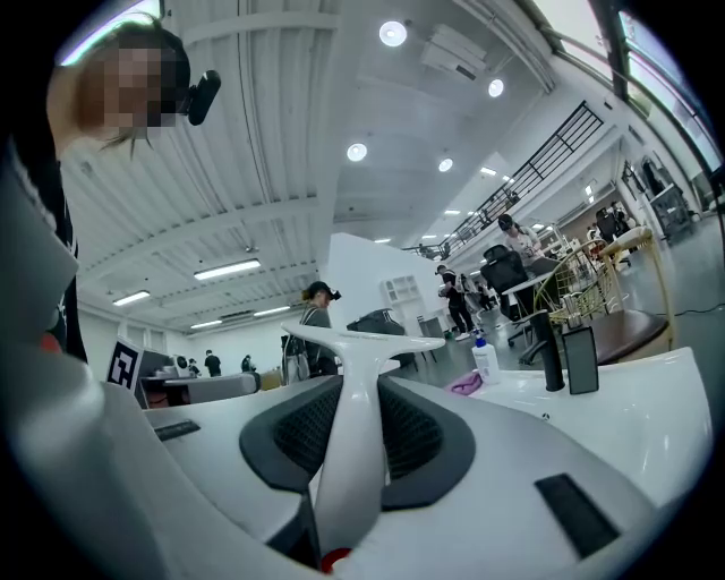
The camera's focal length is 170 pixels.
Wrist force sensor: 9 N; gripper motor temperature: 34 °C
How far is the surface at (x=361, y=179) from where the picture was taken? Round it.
5.1 m
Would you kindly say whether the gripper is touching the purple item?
No, the gripper is not touching the purple item.
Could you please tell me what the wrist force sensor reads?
The wrist force sensor reads 9 N.
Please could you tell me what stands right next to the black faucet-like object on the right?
A dark, flat, upright rectangular object stands next to it.
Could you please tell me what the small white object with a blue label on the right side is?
A plastic bottle
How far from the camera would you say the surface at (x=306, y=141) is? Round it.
1.3 m
